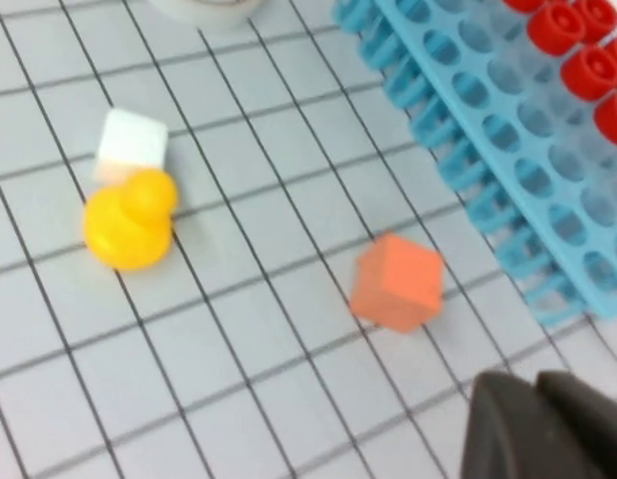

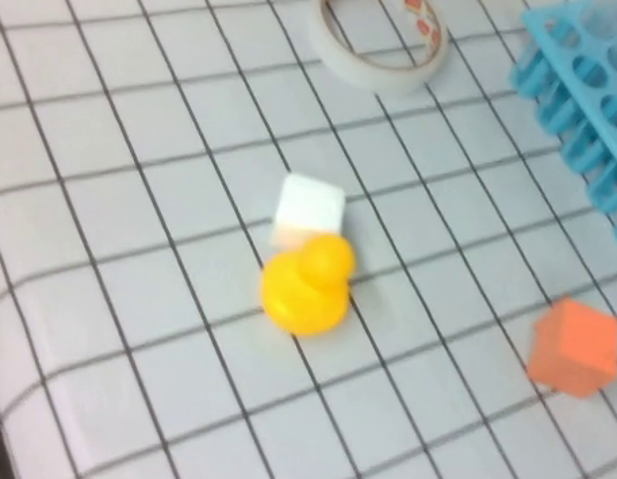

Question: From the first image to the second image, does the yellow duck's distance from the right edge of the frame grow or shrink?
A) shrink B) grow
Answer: A

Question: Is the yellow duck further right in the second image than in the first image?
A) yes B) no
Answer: A

